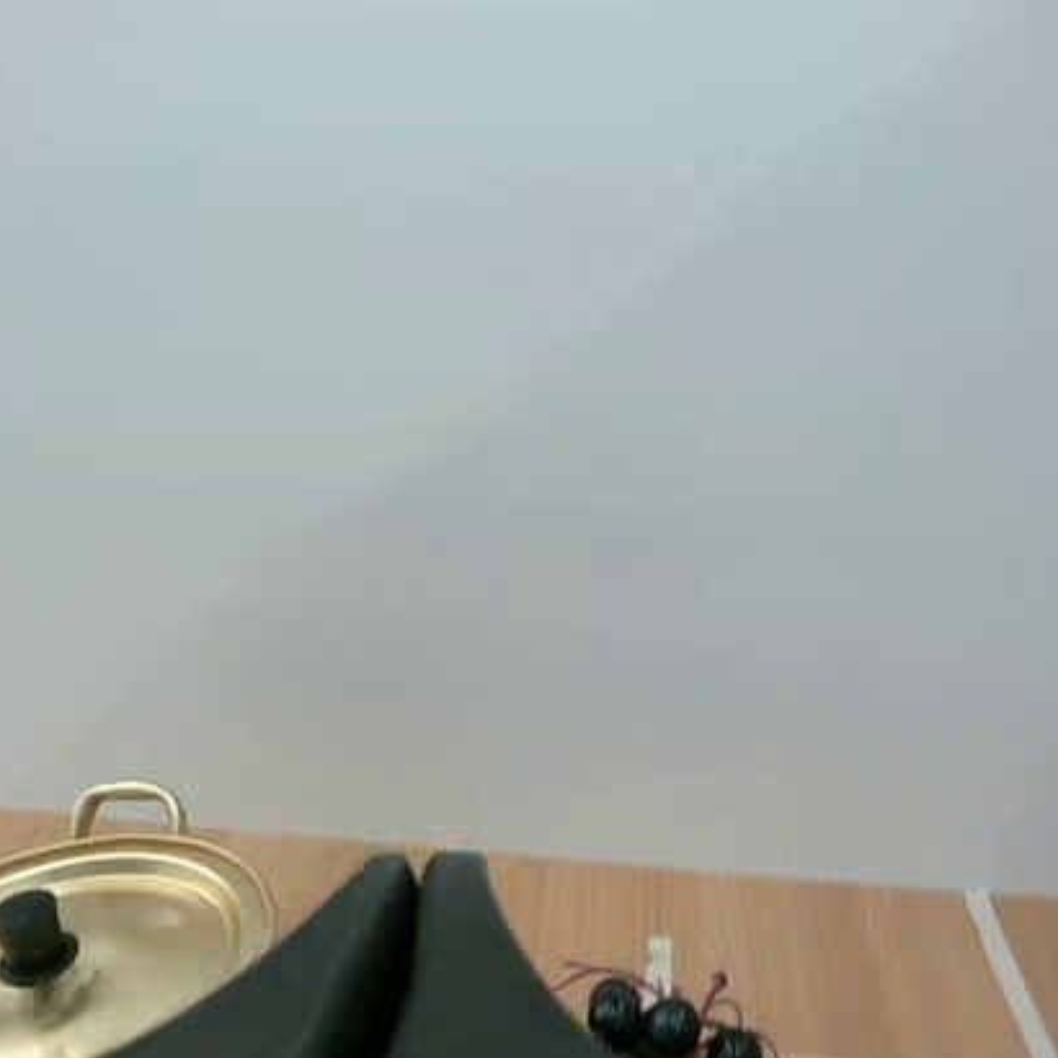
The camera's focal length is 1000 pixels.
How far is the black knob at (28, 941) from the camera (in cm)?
35.5
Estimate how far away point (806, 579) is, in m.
0.47
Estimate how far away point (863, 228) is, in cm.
40.4
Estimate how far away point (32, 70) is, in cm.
42.0
